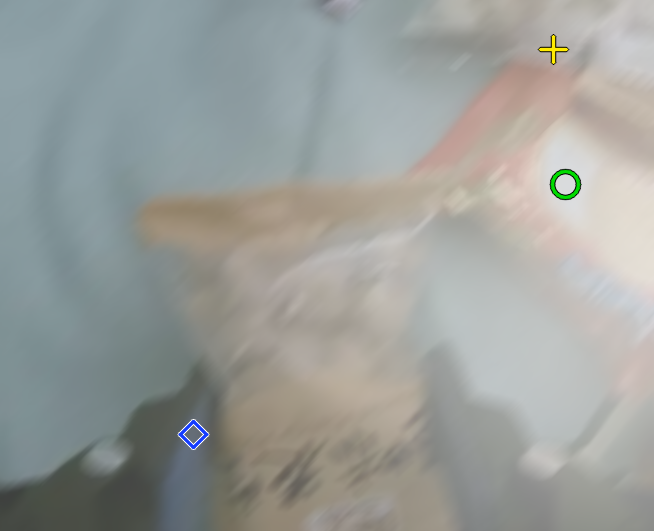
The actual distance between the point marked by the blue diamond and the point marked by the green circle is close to 91 millimeters.
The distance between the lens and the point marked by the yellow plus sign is 112 millimeters.
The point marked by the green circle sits 107 millimeters from the camera.
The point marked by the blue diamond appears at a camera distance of 90 millimeters.
